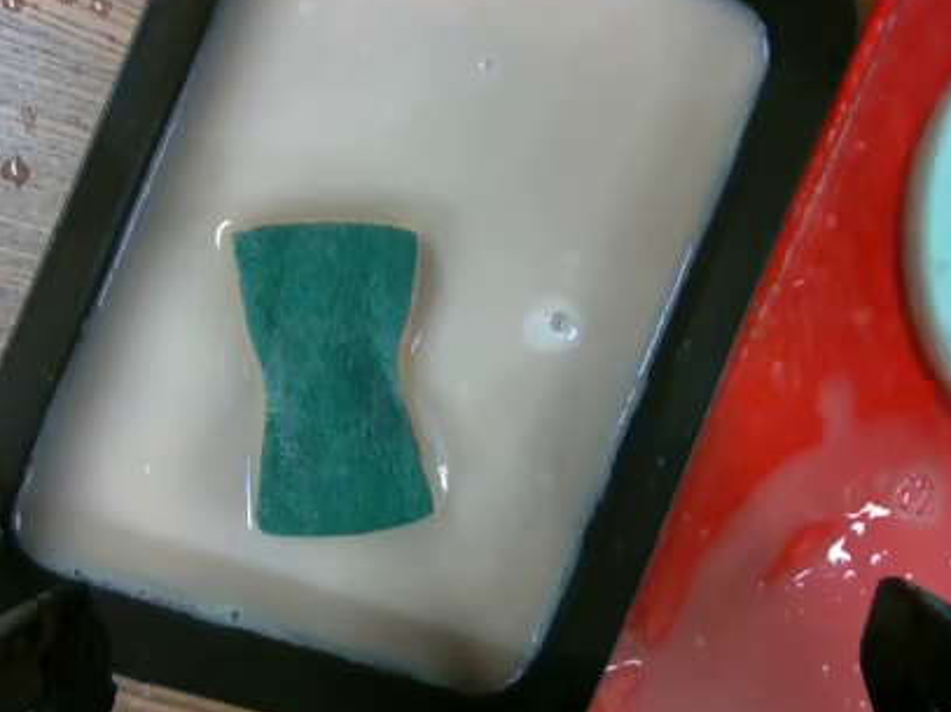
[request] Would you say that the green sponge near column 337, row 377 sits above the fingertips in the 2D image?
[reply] Yes
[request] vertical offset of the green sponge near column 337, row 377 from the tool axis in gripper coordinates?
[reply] 3.5 cm down
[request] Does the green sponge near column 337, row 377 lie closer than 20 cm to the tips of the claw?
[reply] Yes
